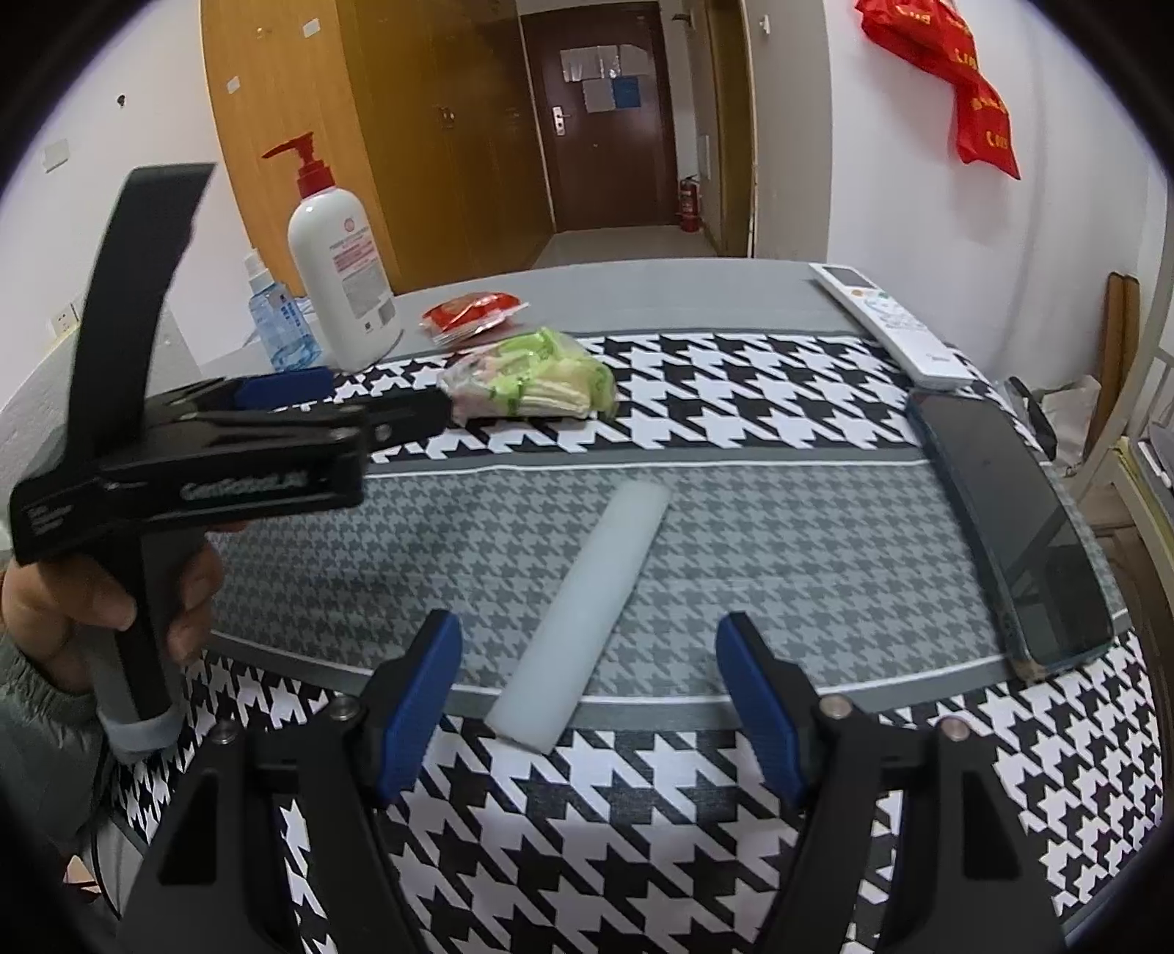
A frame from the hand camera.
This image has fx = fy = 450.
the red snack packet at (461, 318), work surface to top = 2.7 centimetres
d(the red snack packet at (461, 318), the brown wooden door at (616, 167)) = 357.2 centimetres
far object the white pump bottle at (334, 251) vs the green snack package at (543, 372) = the white pump bottle
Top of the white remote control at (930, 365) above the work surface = 1.9 centimetres
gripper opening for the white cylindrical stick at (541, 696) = 2.2 centimetres
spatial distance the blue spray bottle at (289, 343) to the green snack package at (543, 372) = 29.3 centimetres
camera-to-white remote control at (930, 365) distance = 20.6 centimetres
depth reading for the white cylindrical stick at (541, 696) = 12.5 centimetres
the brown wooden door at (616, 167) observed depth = 283.6 centimetres
